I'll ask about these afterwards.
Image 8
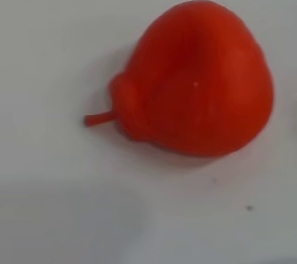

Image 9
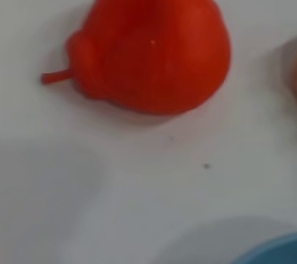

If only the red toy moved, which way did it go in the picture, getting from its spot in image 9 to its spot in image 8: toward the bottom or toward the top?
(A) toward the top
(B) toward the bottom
B
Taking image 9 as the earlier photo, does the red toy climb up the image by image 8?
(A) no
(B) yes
A
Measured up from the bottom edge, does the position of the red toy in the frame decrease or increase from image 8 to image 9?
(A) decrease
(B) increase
B
